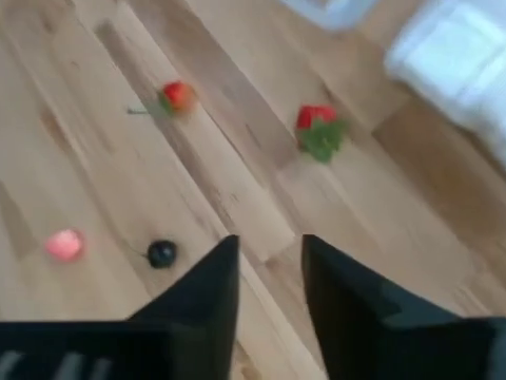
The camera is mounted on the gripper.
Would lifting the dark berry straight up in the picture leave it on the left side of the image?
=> yes
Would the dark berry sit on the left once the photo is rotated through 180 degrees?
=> no
